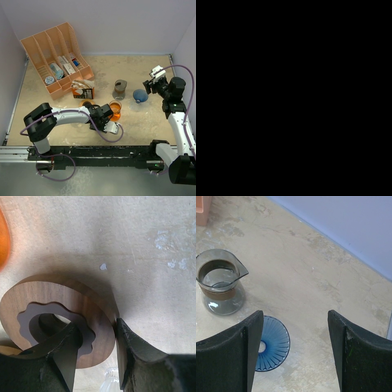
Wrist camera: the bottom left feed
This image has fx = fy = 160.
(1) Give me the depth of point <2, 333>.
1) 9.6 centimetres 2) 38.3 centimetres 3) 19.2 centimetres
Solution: 3
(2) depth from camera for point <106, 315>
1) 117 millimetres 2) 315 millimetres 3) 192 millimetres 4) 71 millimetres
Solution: 1
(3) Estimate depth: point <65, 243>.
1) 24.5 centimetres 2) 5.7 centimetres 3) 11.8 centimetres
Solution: 3
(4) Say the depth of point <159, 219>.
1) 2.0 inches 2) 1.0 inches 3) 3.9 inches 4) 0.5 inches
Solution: 3
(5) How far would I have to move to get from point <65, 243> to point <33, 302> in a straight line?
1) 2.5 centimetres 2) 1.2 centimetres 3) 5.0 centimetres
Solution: 3
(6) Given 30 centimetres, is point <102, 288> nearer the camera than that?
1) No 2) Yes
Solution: 2
